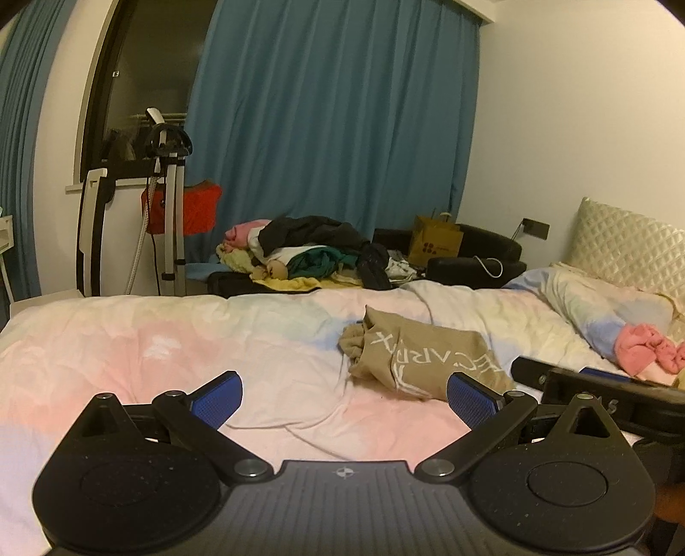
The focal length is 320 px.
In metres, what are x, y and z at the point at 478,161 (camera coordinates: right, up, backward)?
(0.846, 0.891, -1.795)

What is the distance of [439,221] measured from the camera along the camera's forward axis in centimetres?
173.7

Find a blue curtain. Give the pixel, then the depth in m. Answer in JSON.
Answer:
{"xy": [333, 114], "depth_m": 1.472}

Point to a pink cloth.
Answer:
(647,348)

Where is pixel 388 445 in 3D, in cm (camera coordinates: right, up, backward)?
(5.2, -18.3, -36.9)

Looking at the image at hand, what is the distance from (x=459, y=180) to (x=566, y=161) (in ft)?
2.529

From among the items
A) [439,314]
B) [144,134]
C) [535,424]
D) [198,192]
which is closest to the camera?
[535,424]

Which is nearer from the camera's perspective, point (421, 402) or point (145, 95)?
point (421, 402)

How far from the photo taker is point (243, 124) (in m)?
1.342

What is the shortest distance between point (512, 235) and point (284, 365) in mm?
1630

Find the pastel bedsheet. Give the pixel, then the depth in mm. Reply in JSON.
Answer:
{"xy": [170, 343], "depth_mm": 478}

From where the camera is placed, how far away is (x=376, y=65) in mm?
1424

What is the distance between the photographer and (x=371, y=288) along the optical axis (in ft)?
4.313

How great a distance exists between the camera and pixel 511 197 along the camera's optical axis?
5.282ft

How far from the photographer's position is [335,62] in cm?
133.1

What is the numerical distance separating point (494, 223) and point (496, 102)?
802 millimetres

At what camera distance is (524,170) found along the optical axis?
1495 millimetres

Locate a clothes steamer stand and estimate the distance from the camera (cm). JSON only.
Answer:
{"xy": [167, 206], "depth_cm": 91.2}

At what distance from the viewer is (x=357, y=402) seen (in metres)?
0.443

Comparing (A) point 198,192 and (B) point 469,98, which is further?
(B) point 469,98

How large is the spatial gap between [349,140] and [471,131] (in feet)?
2.877
